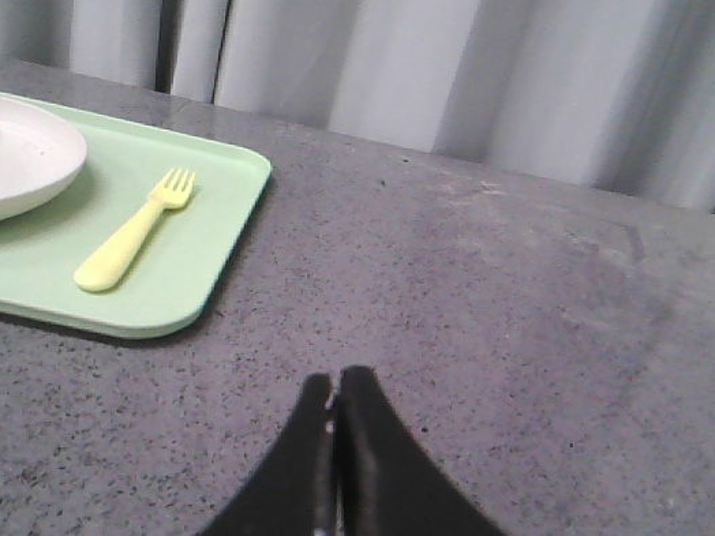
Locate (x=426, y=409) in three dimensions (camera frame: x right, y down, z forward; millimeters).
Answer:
(33, 69, 333)

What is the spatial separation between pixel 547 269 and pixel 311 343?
222 millimetres

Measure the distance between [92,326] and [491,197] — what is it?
396 millimetres

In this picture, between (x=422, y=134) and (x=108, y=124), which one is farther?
(x=422, y=134)

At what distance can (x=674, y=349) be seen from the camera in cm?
44.0

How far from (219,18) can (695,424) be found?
1.714ft

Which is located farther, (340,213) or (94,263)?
(340,213)

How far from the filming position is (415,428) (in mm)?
319

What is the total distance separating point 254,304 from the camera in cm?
37.9

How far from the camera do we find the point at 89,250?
389 mm

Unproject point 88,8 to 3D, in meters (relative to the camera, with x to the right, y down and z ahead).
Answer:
(-0.262, -0.252, 0.640)

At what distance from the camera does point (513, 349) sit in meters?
0.398

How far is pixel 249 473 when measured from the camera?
0.898ft

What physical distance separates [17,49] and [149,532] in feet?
1.947

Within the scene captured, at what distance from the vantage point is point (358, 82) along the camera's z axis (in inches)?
26.06

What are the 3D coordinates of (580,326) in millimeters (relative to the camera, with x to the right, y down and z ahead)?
(142, 37, 439)

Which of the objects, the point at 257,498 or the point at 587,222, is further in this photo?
the point at 587,222

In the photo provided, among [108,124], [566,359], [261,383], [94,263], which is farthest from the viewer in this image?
[108,124]

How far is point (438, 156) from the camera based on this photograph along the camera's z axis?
0.682m

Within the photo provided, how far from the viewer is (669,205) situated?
697 millimetres

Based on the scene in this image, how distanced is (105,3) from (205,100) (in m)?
0.128

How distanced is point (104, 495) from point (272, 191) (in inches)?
12.00

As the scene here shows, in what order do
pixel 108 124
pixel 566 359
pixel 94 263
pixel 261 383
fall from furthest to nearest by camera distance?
pixel 108 124
pixel 566 359
pixel 94 263
pixel 261 383
